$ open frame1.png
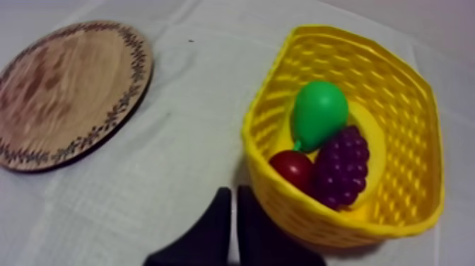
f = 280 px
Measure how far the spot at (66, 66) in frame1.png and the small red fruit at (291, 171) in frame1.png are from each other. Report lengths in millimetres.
364
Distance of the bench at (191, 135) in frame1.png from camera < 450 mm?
yes
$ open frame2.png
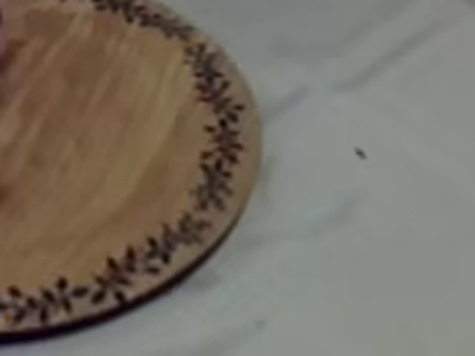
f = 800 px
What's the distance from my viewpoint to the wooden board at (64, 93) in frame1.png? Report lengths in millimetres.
324
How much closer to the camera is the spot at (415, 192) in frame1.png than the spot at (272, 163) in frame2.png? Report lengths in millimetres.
235
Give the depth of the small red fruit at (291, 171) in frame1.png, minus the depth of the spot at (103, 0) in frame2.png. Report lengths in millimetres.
-275
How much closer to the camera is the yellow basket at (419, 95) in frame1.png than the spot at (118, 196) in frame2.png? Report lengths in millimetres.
135
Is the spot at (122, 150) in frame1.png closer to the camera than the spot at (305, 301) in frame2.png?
yes
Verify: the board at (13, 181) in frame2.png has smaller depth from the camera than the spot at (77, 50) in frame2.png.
yes
